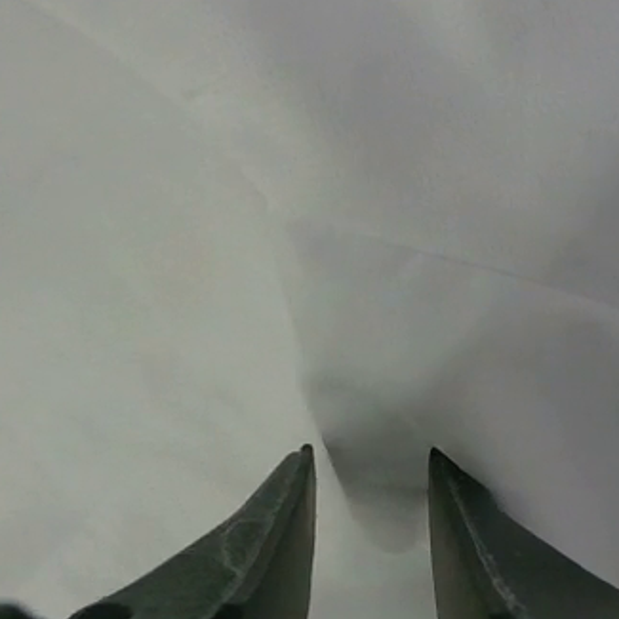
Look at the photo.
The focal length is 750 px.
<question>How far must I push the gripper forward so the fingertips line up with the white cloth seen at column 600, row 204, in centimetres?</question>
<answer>2.9 centimetres along the approach axis.</answer>
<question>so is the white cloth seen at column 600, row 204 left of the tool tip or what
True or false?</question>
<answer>false</answer>
